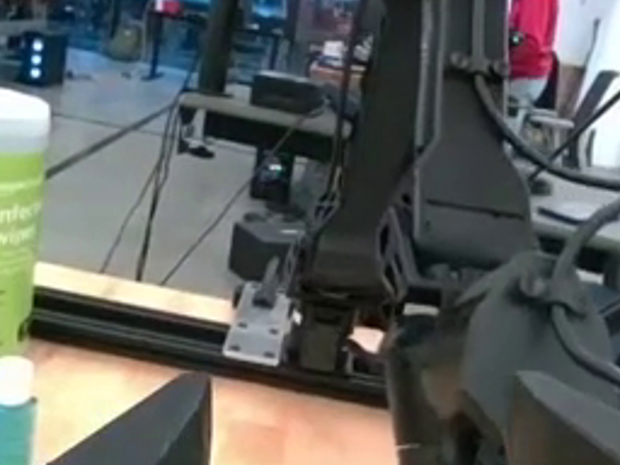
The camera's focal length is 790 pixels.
distance camera the spot at pixel <412, 337>
Give it in inches. -> 14.9in
Work out which of the spot at pixel <139, 47> and the spot at pixel <379, 202> is closer to the camera. -> The spot at pixel <379, 202>
Would you say the spot at pixel <83, 90> or the spot at pixel <81, 296> is farther from the camera? -> The spot at pixel <83, 90>
Which one is farther, camera-wise: the spot at pixel <398, 127> or the spot at pixel <25, 8>? -> The spot at pixel <25, 8>
What is the direct line distance between the spot at pixel <139, 47> and the spot at pixel <25, 8>? Give it in inches. -> 34.1in
